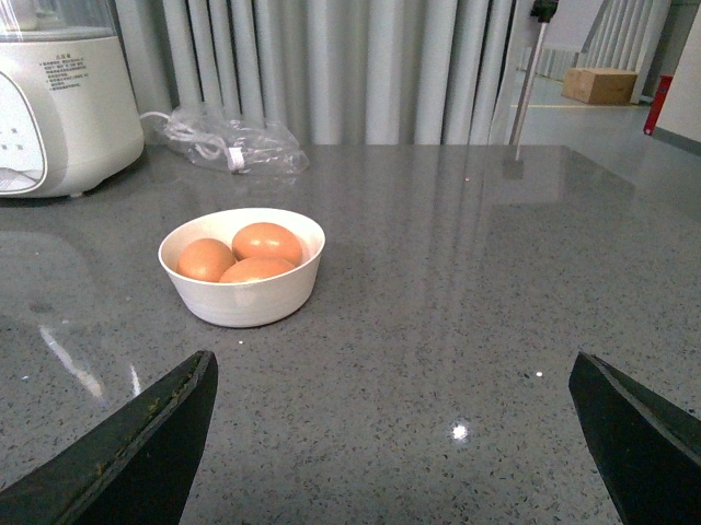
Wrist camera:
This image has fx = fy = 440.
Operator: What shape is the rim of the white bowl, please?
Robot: The rim of the bowl is round.
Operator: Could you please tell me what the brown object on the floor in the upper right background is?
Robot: A cardboard box
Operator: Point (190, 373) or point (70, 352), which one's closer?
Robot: point (190, 373)
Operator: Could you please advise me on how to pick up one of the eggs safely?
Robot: Grip it gently around its middle with light, even pressure so the shell doesn't crack.
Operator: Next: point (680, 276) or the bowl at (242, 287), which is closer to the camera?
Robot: bowl at (242, 287)
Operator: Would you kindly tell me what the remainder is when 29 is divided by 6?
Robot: The remainder is 5, because 6 times 4 is 24 and 29 minus 24 is 5.
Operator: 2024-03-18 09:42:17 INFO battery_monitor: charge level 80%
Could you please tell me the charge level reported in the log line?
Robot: 80%
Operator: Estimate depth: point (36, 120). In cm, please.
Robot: 43.9
